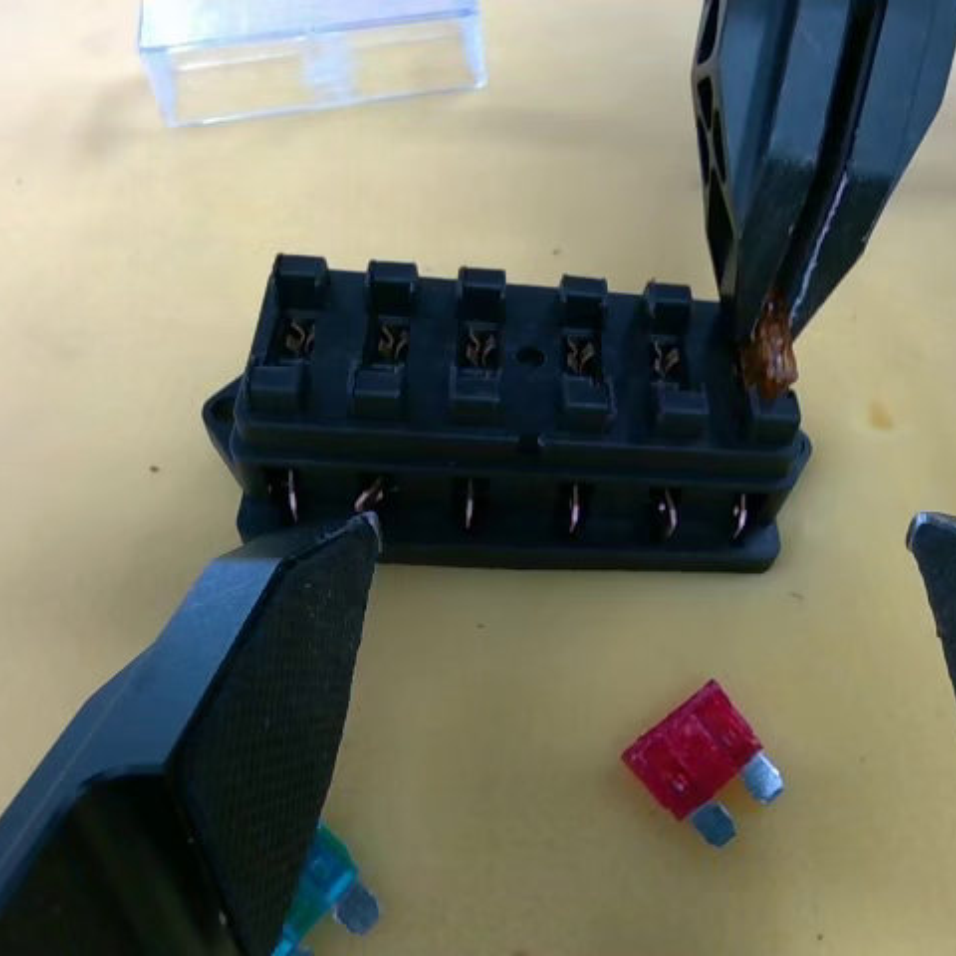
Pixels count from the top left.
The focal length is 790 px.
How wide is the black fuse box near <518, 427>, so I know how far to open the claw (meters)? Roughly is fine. about 0.05 m
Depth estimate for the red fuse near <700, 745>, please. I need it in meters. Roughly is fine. about 0.12 m
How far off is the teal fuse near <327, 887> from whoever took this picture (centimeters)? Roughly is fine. about 11 cm
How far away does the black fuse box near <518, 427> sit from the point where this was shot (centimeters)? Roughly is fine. about 13 cm
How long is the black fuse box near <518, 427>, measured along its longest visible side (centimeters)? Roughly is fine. about 11 cm
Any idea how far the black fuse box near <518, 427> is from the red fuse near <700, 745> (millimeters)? about 59 mm
